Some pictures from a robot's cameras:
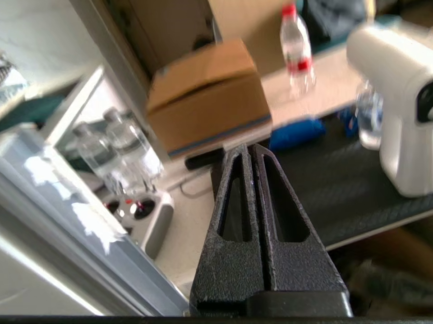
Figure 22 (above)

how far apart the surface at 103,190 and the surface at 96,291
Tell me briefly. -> 0.389 m
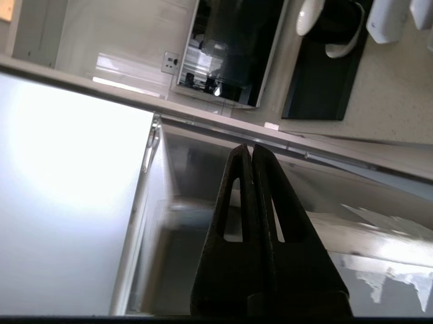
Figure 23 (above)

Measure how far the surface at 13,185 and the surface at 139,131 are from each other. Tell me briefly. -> 0.275 m
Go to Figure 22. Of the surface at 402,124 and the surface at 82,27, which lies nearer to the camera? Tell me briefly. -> the surface at 402,124
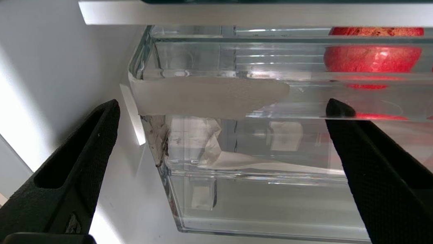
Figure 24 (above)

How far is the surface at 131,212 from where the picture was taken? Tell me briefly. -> Depth: 0.155 m.
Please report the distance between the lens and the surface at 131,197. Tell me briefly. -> The depth is 0.152 m.
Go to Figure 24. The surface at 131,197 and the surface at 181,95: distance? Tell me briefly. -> 0.080 m or so.
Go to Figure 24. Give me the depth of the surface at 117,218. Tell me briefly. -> It's about 0.142 m away.
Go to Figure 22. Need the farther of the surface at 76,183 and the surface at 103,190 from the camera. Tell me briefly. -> It's the surface at 103,190.
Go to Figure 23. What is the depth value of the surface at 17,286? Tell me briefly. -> Maybe 0.626 m.
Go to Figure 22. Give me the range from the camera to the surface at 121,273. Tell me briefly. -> Estimated at 0.364 m.
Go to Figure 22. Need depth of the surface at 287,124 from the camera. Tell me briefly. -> That's 0.567 m.
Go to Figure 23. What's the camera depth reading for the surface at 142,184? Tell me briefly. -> It's 0.676 m away.
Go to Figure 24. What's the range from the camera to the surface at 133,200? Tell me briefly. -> It's roughly 0.154 m from the lens.
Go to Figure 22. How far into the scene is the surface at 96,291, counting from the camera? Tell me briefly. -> The camera is 0.351 m from the surface at 96,291.
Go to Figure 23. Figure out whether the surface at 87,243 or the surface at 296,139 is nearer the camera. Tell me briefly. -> That would be the surface at 87,243.
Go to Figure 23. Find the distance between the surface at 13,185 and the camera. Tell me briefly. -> Its depth is about 0.610 m.
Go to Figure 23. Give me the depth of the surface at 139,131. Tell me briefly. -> About 0.655 m from the camera.
